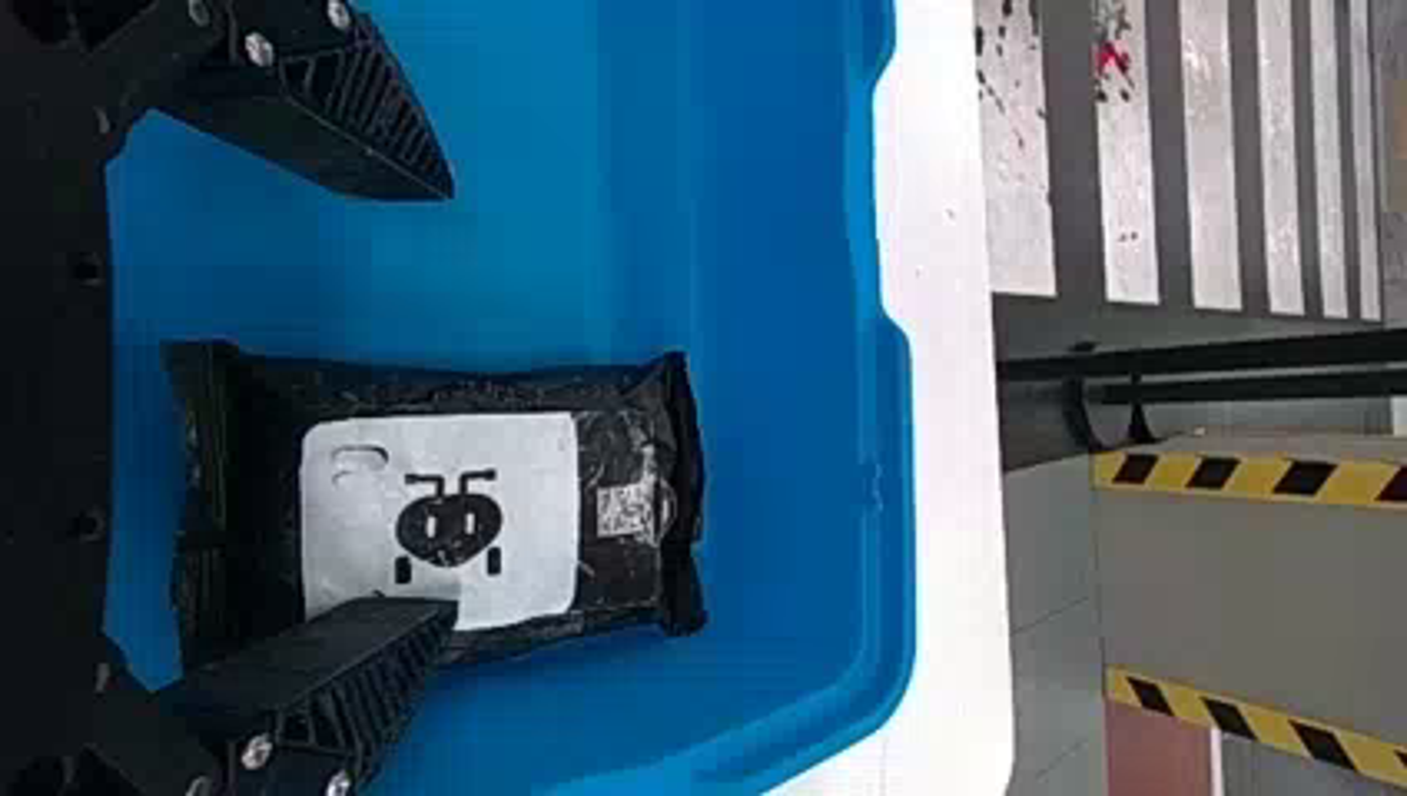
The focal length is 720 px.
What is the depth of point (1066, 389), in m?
2.027
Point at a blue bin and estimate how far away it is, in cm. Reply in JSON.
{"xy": [658, 223], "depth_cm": 25.0}
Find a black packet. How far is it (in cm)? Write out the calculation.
Pixel: (396, 482)
Edges: (187, 505), (701, 493)
Apparent span = sqrt((701 - 187)**2 + (505 - 493)**2) = 514 px
Physical span ~ 12.9 cm
Depth = focal length * physical span / apparent span = 720 * 12.9 / 514 = 18.1 cm
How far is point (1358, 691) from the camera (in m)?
1.648
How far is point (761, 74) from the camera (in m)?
0.239
